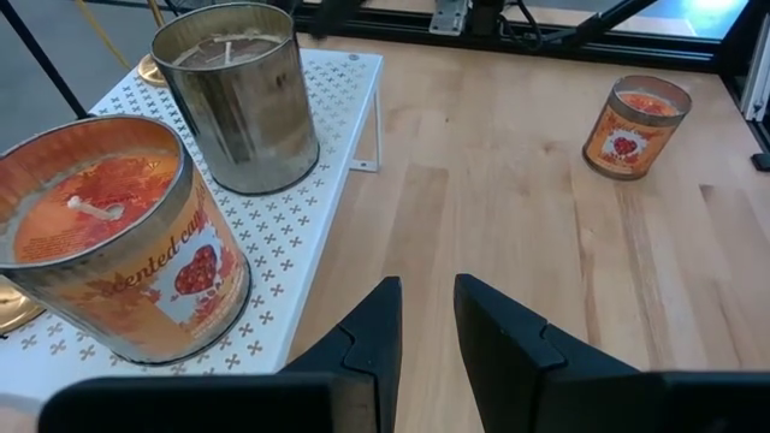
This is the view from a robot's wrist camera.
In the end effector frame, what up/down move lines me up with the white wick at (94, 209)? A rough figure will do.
7 mm up

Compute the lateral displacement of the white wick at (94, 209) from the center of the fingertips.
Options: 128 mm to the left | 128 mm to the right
128 mm to the left

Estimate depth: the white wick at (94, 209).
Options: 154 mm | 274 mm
154 mm

